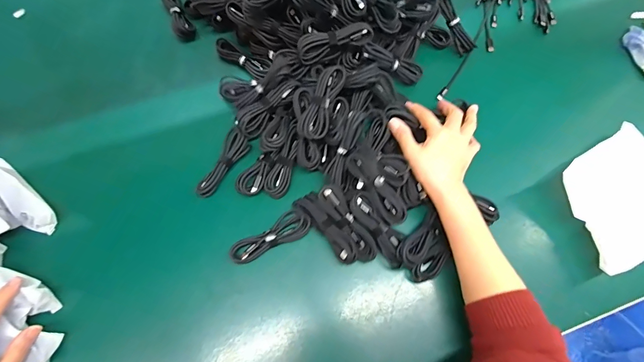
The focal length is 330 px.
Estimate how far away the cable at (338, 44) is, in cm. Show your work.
Edges: (297, 52), (373, 34)
Physical size ~ 11.5 cm
Apparent size = sqrt((373 - 297)**2 + (52 - 34)**2) = 78 px
Distance from the camera = focal length * physical size / apparent size = 330 * 11.5 / 78 = 48.7 cm
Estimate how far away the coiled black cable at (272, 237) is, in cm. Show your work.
Edges: (232, 261), (308, 215)
Physical size ~ 11.8 cm
Apparent size = sqrt((308 - 232)**2 + (261 - 215)**2) = 89 px
Distance from the camera = focal length * physical size / apparent size = 330 * 11.8 / 89 = 43.8 cm
